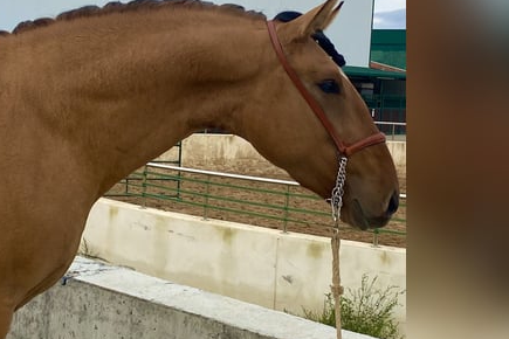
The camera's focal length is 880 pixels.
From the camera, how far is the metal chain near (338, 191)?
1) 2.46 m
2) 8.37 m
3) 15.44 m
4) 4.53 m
1) 2.46 m
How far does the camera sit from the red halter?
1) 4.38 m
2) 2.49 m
2) 2.49 m
